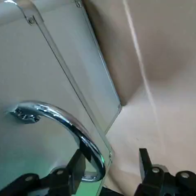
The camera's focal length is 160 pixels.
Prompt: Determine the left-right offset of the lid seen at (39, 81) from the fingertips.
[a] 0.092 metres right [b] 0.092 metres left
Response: b

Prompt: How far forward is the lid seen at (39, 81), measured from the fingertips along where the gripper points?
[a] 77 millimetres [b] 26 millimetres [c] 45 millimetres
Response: c

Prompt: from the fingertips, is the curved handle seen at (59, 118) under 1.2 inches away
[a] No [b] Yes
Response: a

